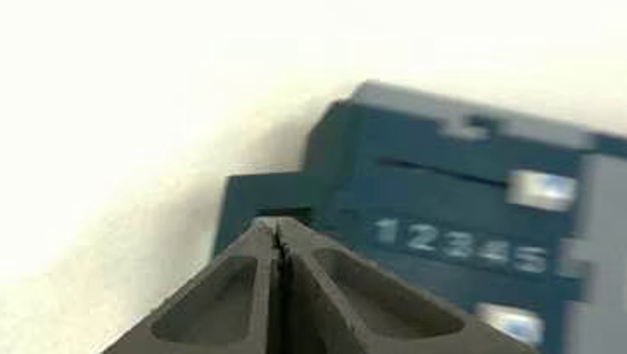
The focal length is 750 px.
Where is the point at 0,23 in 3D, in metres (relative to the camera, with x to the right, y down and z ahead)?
(-0.167, -0.082, 0.379)

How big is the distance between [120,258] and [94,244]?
0.049ft

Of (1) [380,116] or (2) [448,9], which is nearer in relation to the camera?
(1) [380,116]

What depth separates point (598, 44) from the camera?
0.433 meters

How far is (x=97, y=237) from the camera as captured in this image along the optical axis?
0.372m

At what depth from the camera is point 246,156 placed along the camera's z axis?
390 mm

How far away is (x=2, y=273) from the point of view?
0.361m

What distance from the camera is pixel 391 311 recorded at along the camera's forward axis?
9.8 cm

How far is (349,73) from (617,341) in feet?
0.593

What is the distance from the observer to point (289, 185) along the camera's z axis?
0.999 ft

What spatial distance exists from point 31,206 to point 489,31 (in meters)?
0.264

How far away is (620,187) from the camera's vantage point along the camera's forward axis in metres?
0.328

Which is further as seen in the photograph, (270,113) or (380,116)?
(270,113)

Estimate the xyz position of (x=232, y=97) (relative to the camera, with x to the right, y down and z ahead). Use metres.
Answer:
(-0.044, -0.043, 0.394)

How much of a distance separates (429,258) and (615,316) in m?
0.079

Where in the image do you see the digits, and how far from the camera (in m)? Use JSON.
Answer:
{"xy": [455, 242], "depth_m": 0.312}

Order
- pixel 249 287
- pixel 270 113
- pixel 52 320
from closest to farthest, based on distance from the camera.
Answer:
pixel 249 287 < pixel 52 320 < pixel 270 113

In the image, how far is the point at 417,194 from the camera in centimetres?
31.2
